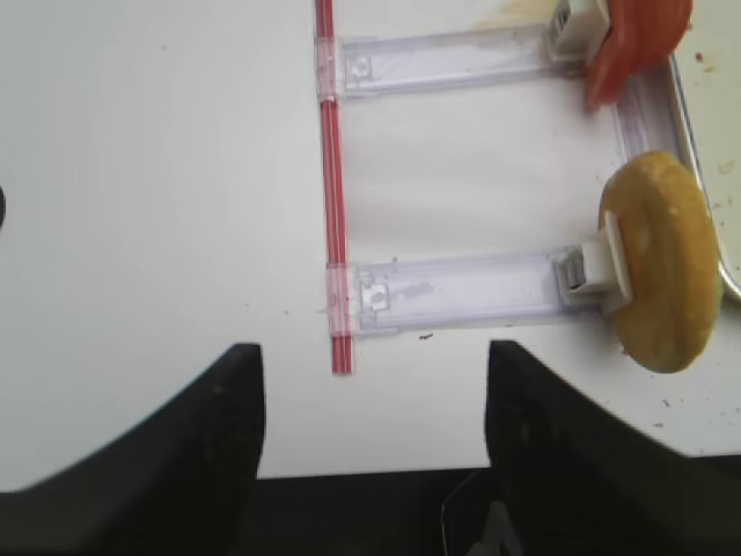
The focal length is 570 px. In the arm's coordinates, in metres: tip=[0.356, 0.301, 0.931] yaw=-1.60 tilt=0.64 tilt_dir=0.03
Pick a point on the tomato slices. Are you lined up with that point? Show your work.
Tomato slices: pixel (638, 34)
Spot straight below the gripper: (388, 393)
Error right in the image ≈ 0.125 m
Error up in the image ≈ 0.168 m
Image right, in the arm's axes = (cos(yaw), sin(yaw)) = (cos(-1.60), sin(-1.60)) = (-0.029, -1.000)
Image up, in the arm's axes = (-sin(yaw), cos(yaw)) = (1.000, -0.029)
Move = error right × image right + error up × image up = 0.125 × (-0.029, -1.000) + 0.168 × (1.000, -0.029) = (0.164, -0.130) m
Goal = tip + move = (0.356, 0.301) + (0.164, -0.130) = (0.520, 0.171) m
Length of the move = √(0.164² + (-0.130)²) = 0.209 m
Lined up (within 0.02 m)? 0.209 ≥ 0.02, so no
